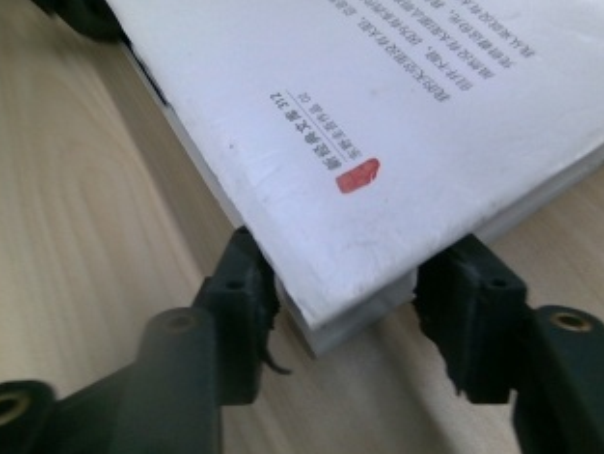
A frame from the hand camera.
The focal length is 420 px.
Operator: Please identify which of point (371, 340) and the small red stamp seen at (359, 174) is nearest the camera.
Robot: small red stamp seen at (359, 174)
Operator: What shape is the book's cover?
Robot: Rectangular, with slightly worn corners
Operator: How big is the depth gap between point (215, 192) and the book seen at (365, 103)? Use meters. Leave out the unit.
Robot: 0.043
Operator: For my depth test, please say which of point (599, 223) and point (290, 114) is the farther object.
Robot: point (599, 223)
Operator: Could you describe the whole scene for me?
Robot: A white book with dark Chinese text and a small red mark on its cover lies on a light wood-grain surface. Two black gripper fingers reach in from the bottom of the view, one on either side of the book's nearest corner. Another dark object is partly visible at the top left.
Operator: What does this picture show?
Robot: It shows a black gripper with its fingers around the corner of a white book printed with Chinese text, on a light wooden surface.
